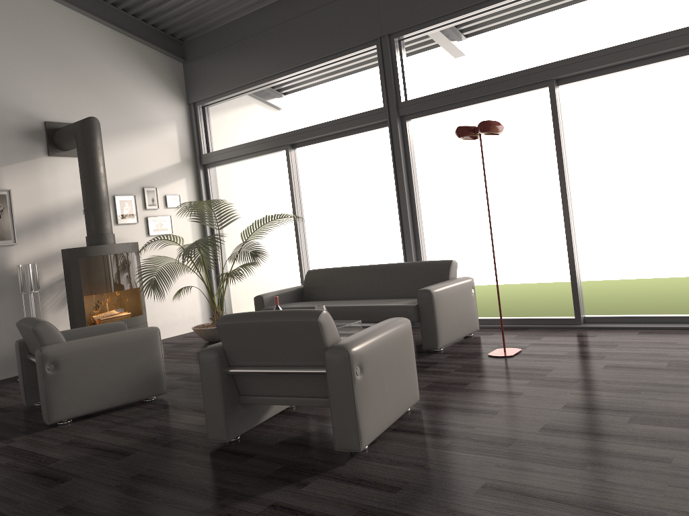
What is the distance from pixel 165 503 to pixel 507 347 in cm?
308

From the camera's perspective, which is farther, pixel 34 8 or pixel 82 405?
pixel 34 8

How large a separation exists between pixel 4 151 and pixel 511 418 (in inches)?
224

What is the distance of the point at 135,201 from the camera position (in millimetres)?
7377

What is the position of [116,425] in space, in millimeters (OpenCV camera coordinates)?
(-1483, 1240, 3872)

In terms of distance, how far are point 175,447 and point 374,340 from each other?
128 cm

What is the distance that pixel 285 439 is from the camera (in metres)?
3.22

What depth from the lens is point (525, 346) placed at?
15.7ft

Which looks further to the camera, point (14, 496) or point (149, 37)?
point (149, 37)

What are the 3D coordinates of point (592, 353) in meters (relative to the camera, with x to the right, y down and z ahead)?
(1.79, 0.86, 4.31)

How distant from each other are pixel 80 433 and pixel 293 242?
236 inches

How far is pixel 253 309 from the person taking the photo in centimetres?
880

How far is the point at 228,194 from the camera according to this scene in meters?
8.62

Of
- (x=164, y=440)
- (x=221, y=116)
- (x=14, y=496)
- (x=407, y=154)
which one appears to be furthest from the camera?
(x=221, y=116)

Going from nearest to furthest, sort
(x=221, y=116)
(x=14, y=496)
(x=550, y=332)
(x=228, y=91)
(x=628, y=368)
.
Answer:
(x=14, y=496), (x=628, y=368), (x=550, y=332), (x=228, y=91), (x=221, y=116)

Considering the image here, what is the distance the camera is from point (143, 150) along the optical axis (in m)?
7.56

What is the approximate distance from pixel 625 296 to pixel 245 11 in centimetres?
561

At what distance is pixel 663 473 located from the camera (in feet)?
7.63

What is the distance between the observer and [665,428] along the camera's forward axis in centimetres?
277

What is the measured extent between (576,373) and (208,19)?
6.12 m

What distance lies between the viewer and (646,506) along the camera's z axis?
2.09 metres

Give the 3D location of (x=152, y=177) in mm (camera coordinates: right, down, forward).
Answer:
(-2455, -733, 7620)
